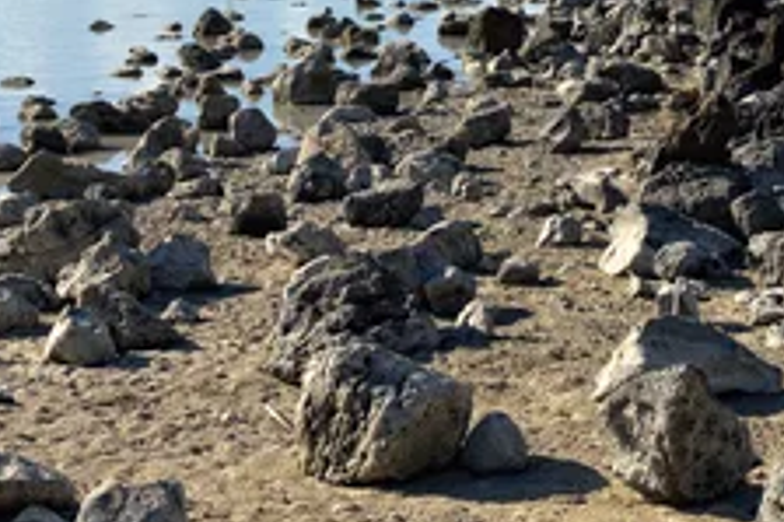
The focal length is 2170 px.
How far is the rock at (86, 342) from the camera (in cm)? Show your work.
Edges: (44, 348), (119, 348)
Physical size ≈ 35.4 cm
Apparent size = 119 - 44 = 75 px
Depth = focal length * physical size / apparent size = 2170 * 35.4 / 75 = 1024.2 cm
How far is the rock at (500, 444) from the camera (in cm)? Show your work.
Edges: (460, 456), (532, 456)
Physical size ≈ 26.8 cm
Apparent size = 532 - 460 = 72 px
Depth = focal length * physical size / apparent size = 2170 * 26.8 / 72 = 807.7 cm
